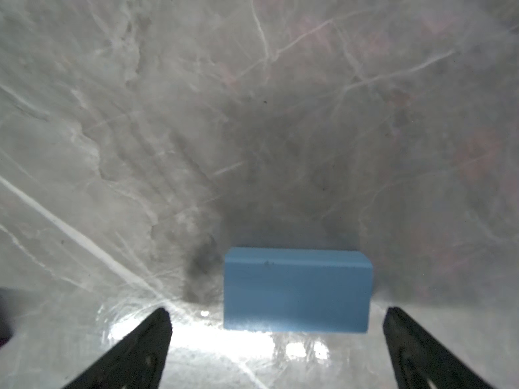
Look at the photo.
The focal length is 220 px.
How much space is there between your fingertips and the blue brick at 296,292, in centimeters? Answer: That's about 1.9 centimetres.
